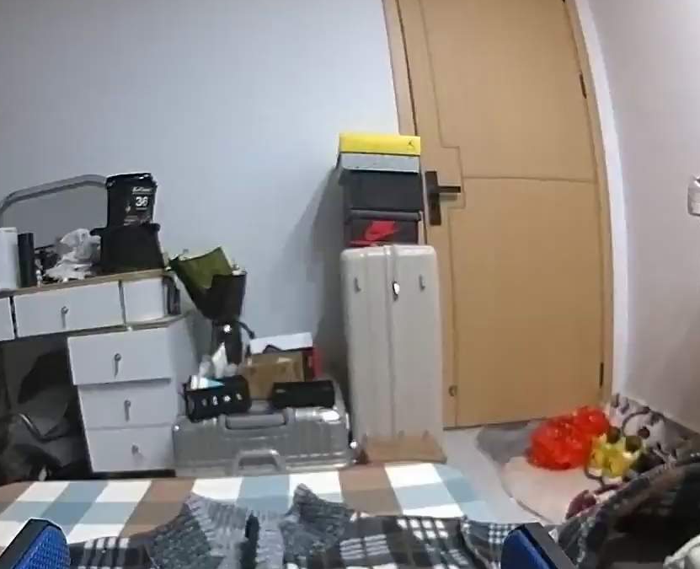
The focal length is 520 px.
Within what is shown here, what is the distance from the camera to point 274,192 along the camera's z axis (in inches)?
80.93

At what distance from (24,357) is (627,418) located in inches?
97.78

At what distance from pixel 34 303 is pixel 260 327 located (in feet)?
2.947

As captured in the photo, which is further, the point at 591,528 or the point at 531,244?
the point at 531,244

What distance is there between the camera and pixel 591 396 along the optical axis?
2249 millimetres

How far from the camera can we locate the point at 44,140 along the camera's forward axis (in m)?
1.944

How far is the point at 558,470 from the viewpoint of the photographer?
1.629 m

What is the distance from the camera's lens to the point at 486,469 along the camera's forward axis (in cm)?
170.7

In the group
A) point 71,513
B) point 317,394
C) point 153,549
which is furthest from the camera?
point 317,394

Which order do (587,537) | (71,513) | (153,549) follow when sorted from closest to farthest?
(587,537) < (153,549) < (71,513)

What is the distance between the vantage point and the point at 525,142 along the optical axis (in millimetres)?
2152

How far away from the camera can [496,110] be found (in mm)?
2136

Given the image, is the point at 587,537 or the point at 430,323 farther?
the point at 430,323

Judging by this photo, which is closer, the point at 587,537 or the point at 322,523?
the point at 587,537

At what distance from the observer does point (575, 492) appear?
1.439 metres

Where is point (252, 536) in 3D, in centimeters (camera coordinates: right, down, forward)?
(-9.1, 24.0, 45.1)

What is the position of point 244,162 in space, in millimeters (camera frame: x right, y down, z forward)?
(-412, -502, 2040)

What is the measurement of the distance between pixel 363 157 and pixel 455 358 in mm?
956

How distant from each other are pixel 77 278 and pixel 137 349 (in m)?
0.326

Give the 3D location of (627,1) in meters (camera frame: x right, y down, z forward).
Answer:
(1.260, -1.310, 1.837)

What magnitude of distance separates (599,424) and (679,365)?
0.485 m

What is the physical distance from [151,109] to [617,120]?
2063mm

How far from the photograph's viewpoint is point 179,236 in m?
2.022
